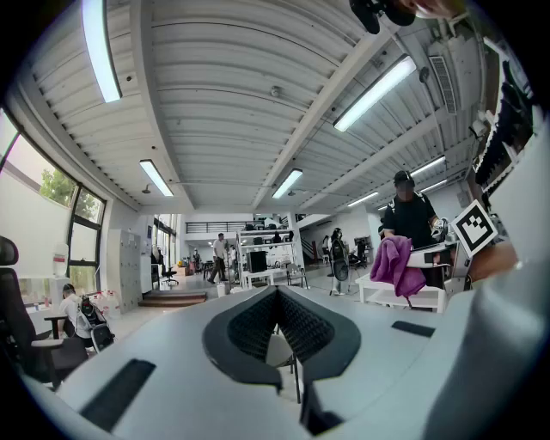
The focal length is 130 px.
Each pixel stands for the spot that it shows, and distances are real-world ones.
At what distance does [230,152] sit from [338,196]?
407.4 cm

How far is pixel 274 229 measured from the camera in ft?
13.946

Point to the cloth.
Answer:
[396,265]

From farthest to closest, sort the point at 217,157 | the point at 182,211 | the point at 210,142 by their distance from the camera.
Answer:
1. the point at 182,211
2. the point at 217,157
3. the point at 210,142

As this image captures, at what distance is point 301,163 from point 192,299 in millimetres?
4318

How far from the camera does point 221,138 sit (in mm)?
1765

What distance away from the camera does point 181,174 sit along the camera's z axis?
2.340 metres

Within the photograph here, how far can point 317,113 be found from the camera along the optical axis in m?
1.337

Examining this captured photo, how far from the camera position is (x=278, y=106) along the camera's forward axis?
1.390 metres

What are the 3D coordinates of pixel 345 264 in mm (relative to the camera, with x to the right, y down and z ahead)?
(1727, 1074, 2881)

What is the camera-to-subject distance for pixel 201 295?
9.853 feet

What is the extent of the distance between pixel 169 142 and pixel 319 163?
2.905 m

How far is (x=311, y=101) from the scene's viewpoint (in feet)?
4.375

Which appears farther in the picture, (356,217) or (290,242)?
(356,217)

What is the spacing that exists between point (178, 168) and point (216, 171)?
78.9 cm

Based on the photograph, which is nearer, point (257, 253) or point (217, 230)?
point (257, 253)

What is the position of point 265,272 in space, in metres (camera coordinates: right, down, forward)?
(-0.242, 1.214, 2.888)

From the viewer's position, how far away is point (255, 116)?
1497 mm
